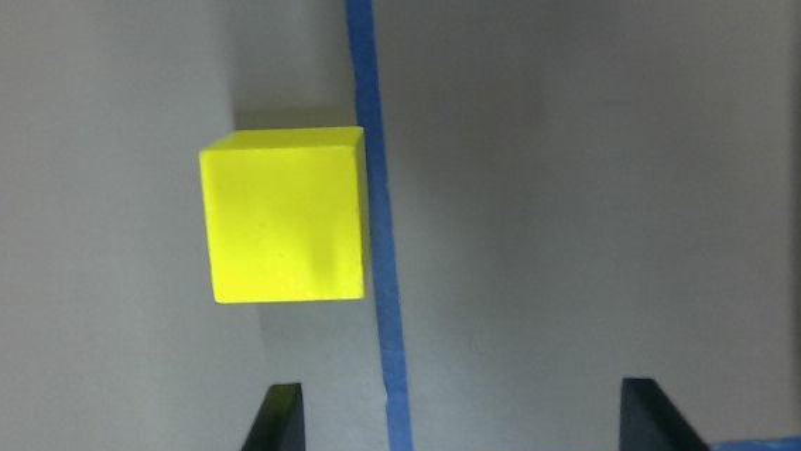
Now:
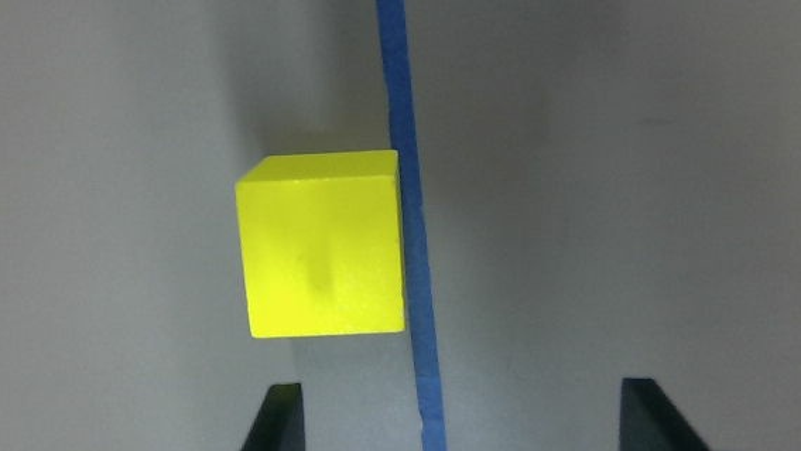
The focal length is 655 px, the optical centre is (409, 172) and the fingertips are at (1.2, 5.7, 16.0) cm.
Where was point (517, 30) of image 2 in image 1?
[482, 12]
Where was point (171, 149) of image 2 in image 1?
[142, 122]
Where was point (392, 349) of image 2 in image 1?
[356, 321]
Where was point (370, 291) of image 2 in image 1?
[332, 259]
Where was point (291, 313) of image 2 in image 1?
[254, 278]
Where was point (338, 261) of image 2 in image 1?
[301, 229]
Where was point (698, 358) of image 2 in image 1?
[660, 336]
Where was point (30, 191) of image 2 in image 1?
[7, 164]
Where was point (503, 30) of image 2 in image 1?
[468, 12]
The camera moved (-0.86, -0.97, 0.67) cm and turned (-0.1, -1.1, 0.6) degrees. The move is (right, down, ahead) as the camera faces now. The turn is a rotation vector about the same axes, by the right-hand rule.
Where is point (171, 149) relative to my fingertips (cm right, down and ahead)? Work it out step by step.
In image 1: (142, 122)
Lens distortion: small
Without the rotation = (142, 122) rotated by (0.1, 1.1, -0.6) degrees = (156, 124)
Parallax in y = 124 - 149 = -25 px
Pixels from centre = 124 - 172 = -48 px
Depth = (focal length * move down - pixels from centre * move ahead) / parallax = (655 * (-0.97) - (-48) * 0.67) / (-25) = (-635.35 - (-32.16)) / (-25) = -603.19 / (-25) = 24.1 cm
Right of the camera = (x - centre x) * depth / focal length = (171 - 409) * 24.1 / 655 = -8.8 cm
Down from the camera = (y - centre y) * depth / focal length = (149 - 172) * 24.1 / 655 = -0.8 cm
Offset = (right, down, depth) - fingertips = (-8.8, -0.8, 24.1) - (1.2, 5.7, 16.0) = (-10.0, -6.5, 8.1) cm
Is that point where the fingertips would close? no
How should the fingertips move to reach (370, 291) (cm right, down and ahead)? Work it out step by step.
In image 1: (332, 259)
Lens distortion: small
Without the rotation = (332, 259) rotated by (0.1, 1.1, -0.6) degrees = (346, 258)
Parallax in y = 258 - 291 = -33 px
Pixels from centre = 258 - 172 = 86 px
Depth = (focal length * move down - pixels from centre * move ahead) / parallax = (655 * (-0.97) - 86 * 0.67) / (-33) = (-635.35 - 57.62) / (-33) = -692.97 / (-33) = 21.0 cm
Right of the camera = (x - centre x) * depth / focal length = (370 - 409) * 21.0 / 655 = -1.3 cm
Down from the camera = (y - centre y) * depth / focal length = (291 - 172) * 21.0 / 655 = 3.8 cm
Offset = (right, down, depth) - fingertips = (-1.3, 3.8, 21.0) - (1.2, 5.7, 16.0) = (-2.5, -1.9, 5.0) cm
Is that point where the fingertips would close? no
